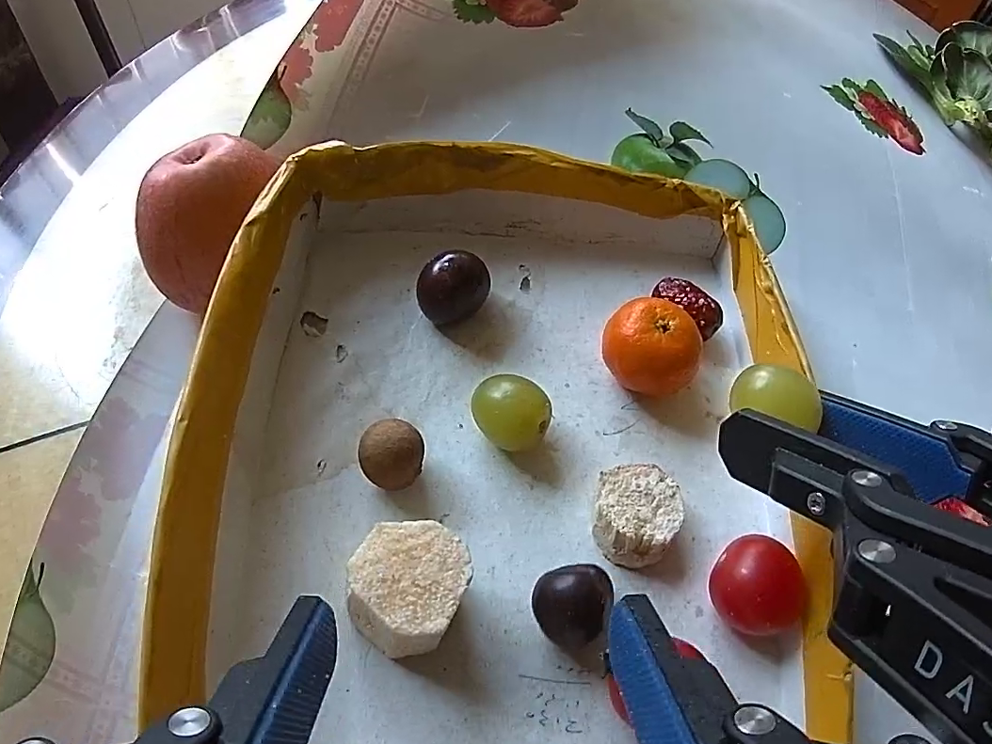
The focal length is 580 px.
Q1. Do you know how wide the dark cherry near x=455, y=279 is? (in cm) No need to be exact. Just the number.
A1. 3

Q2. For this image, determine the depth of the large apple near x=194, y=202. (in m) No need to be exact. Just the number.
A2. 0.18

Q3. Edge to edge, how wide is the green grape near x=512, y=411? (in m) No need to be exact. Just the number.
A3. 0.03

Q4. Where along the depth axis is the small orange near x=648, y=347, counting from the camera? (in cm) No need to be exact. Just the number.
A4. 19

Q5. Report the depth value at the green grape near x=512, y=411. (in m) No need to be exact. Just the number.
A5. 0.18

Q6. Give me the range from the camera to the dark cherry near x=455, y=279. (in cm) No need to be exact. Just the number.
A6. 20

